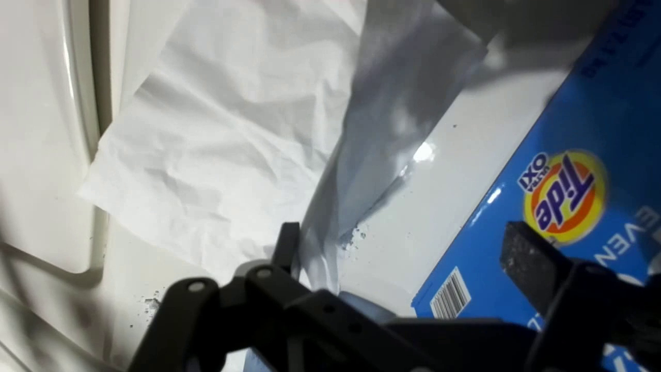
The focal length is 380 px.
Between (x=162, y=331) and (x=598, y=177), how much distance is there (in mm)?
181

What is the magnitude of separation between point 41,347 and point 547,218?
16.25 inches

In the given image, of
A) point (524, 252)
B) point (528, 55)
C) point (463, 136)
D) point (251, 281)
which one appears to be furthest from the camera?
point (463, 136)

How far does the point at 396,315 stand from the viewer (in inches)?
12.28

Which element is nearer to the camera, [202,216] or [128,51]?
[128,51]

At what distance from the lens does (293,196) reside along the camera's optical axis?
22.2 centimetres

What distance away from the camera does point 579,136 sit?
184 millimetres

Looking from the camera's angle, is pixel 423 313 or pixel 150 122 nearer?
pixel 150 122

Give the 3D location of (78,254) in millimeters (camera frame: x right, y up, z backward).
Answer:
(-180, -46, -268)

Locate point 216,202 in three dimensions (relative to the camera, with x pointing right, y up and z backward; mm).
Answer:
(-69, -8, -224)

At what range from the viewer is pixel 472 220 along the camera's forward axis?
0.252 metres

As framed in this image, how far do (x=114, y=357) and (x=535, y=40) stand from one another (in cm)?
37.4

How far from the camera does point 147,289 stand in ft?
0.878

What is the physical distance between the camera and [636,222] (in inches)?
5.85

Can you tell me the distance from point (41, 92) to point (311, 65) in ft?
0.490

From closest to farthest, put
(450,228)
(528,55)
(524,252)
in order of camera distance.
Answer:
(524,252) < (528,55) < (450,228)

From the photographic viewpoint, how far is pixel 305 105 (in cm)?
19.2

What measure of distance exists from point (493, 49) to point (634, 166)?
0.274 feet

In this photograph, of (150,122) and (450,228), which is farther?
(450,228)

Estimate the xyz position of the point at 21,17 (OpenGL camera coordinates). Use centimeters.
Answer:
(-15.4, 8.5, -18.8)

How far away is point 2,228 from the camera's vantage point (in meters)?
0.290

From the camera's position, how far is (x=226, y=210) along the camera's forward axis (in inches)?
8.97

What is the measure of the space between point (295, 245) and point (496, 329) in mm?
69
